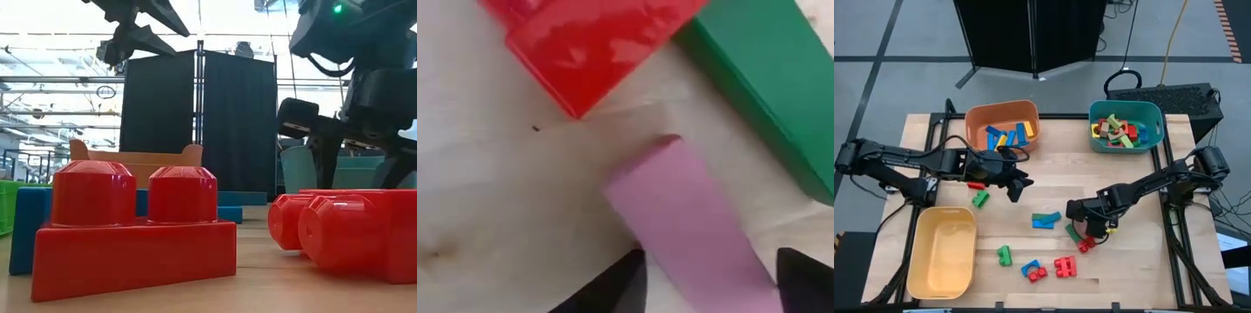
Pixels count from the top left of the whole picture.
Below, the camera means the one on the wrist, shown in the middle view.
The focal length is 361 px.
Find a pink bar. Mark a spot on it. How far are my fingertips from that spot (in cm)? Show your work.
Where the fingertips would meet: at (707, 262), depth ≈ 10.9 cm
Pink bar: at (696, 252), depth ≈ 9.5 cm
Forward = object depth - fingertip depth = 9.5 - 10.9 = -1.4 cm
Right of the fingertips ≈ -0.4 cm
Down from the fingertips ≈ -0.5 cm
Distance = sqrt(forward^2 + right^2 + down^2) = sqrt((-1.4)^2 + (-0.4)^2 + (-0.5)^2) = 1.5 cm
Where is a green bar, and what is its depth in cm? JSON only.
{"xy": [779, 98], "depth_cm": 8.8}
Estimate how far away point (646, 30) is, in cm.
7.7
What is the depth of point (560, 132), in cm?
8.7
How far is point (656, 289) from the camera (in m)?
0.105
